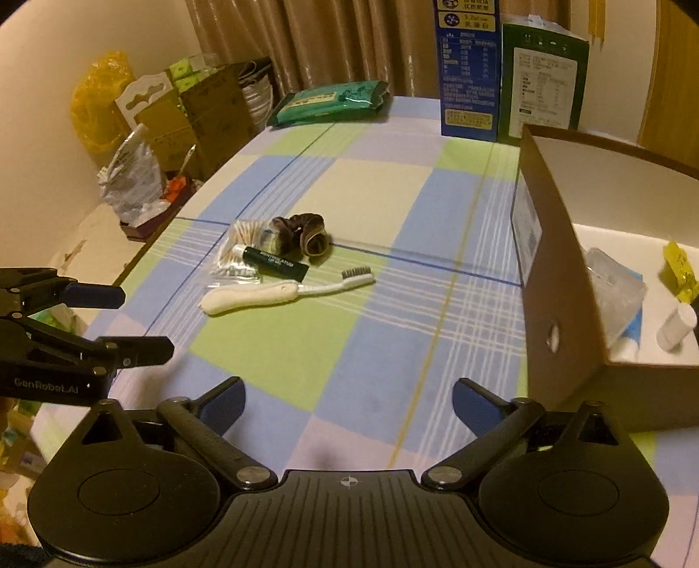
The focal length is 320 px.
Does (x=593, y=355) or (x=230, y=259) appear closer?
(x=593, y=355)

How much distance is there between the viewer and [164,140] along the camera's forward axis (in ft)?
3.13

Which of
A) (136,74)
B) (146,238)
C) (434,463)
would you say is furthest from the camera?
(136,74)

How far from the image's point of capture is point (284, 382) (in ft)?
0.85

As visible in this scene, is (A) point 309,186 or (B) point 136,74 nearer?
(A) point 309,186

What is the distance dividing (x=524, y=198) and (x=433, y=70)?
4.172 ft

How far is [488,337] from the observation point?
25.2 centimetres

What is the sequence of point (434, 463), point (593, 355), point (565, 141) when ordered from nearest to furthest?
point (593, 355), point (434, 463), point (565, 141)

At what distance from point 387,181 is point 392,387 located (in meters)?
0.27

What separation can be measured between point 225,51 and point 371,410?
1.97 meters

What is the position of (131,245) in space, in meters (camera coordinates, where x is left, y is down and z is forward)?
(0.735, -0.196, 0.931)

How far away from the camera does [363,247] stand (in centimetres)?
33.5

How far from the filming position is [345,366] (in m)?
0.26

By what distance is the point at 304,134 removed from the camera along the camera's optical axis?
1.715 ft

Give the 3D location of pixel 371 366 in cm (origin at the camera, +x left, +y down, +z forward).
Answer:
(-1.9, 5.0, 25.5)

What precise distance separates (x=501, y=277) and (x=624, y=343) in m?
0.13

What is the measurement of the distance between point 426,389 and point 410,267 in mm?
124

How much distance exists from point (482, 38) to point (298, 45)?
50.47 inches

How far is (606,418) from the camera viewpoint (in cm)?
6.4

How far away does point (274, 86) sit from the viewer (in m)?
1.34

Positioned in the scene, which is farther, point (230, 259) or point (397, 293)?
point (230, 259)

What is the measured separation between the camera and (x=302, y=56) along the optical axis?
1.22m

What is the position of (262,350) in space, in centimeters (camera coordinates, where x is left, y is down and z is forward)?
(7.4, 4.2, 28.0)
